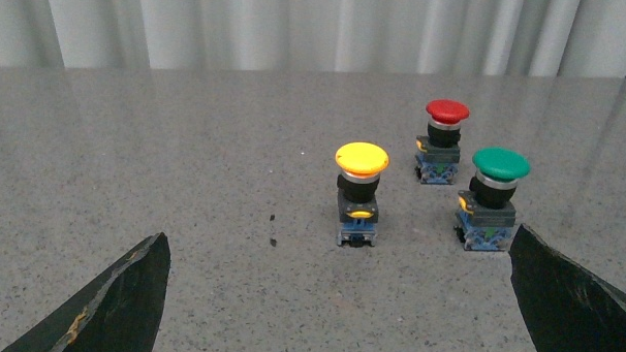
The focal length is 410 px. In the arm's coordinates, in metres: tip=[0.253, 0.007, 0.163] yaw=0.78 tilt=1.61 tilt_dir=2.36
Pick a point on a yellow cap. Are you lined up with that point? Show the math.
Yellow cap: at (358, 158)
Spot straight below the gripper: below the image
Error right in the image ≈ 0.037 m
Error up in the image ≈ 0.180 m
Image right, in the arm's axes = (cos(yaw), sin(yaw)) = (cos(0.78), sin(0.78)) = (0.711, 0.703)
Image up, in the arm's axes = (-sin(yaw), cos(yaw)) = (-0.703, 0.711)
Move = error right × image right + error up × image up = 0.037 × (0.711, 0.703) + 0.180 × (-0.703, 0.711) = (-0.100, 0.154) m
Goal = tip + move = (0.253, 0.007) + (-0.100, 0.154) = (0.153, 0.161) m
Length of the move = √((-0.100)² + 0.154²) = 0.184 m
Lined up (within 0.02 m)? 0.184 ≥ 0.02, so no
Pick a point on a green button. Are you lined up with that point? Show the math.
Green button: at (498, 163)
Spot straight below the gripper: below the image
Error right in the image ≈ 0.138 m
Error up in the image ≈ 0.178 m
Image right, in the arm's axes = (cos(yaw), sin(yaw)) = (cos(0.78), sin(0.78)) = (0.711, 0.703)
Image up, in the arm's axes = (-sin(yaw), cos(yaw)) = (-0.703, 0.711)
Move = error right × image right + error up × image up = 0.138 × (0.711, 0.703) + 0.178 × (-0.703, 0.711) = (-0.027, 0.224) m
Goal = tip + move = (0.253, 0.007) + (-0.027, 0.224) = (0.226, 0.231) m
Length of the move = √((-0.027)² + 0.224²) = 0.226 m
Lined up (within 0.02 m)? 0.226 ≥ 0.02, so no
